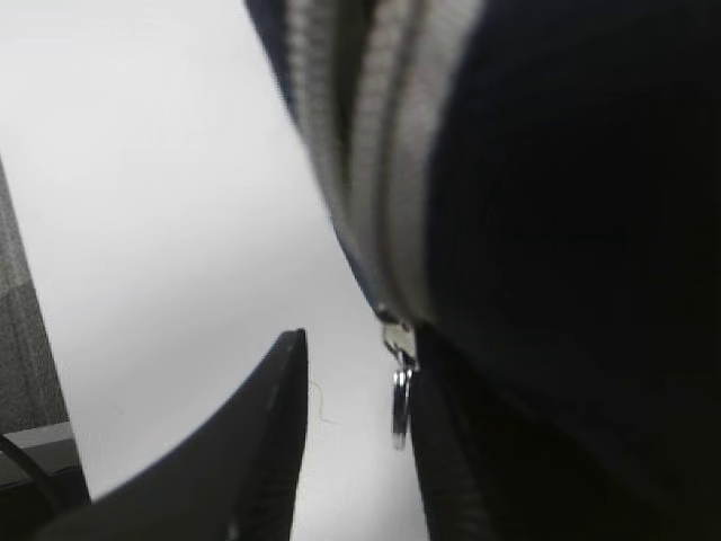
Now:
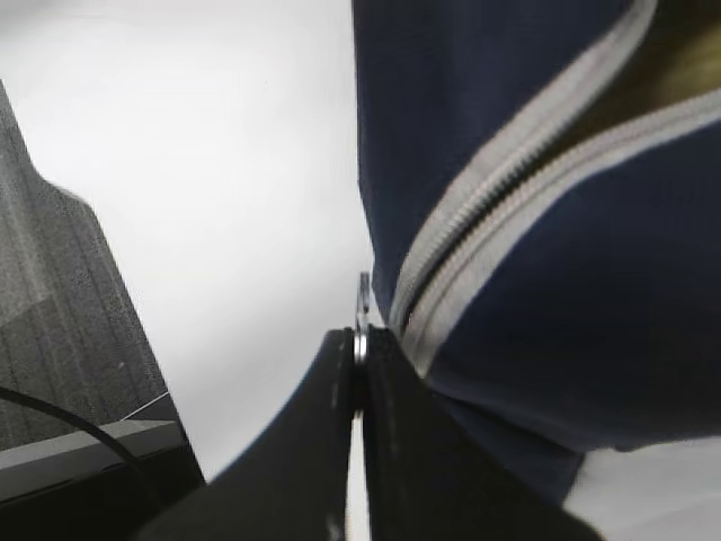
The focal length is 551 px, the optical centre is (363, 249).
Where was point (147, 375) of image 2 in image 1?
hidden
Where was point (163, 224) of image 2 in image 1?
[80, 158]
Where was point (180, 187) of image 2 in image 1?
[108, 112]
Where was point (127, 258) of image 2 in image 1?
[28, 200]
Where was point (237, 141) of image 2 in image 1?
[187, 56]
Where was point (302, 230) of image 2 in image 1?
[262, 168]
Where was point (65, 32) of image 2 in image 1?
out of view
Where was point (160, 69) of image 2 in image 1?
out of view
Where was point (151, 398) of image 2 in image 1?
hidden
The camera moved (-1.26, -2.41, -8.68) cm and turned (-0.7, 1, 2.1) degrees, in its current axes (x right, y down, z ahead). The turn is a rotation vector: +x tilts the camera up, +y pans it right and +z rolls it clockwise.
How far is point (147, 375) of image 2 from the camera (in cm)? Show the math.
Match in image 1: hidden, so can't triangulate
Estimated depth: about 108.8 cm
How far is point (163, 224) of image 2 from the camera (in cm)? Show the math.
Match in image 1: (80, 158)
Lens distortion: small
With the camera's turn undone = (80, 158) rotated by (0.7, -1, -2.1) degrees = (64, 161)
Parallax in x = 64 - 163 = -99 px
Pixels from centre = 64 - 363 = -299 px
Depth = (focal length * move right - pixels from centre * move ahead) / parallax = (551 * (-1.26) - (-299) * (-8.68)) / (-99) = (-694.26 - 2595.32) / (-99) = -3289.58 / (-99) = 33.2 cm
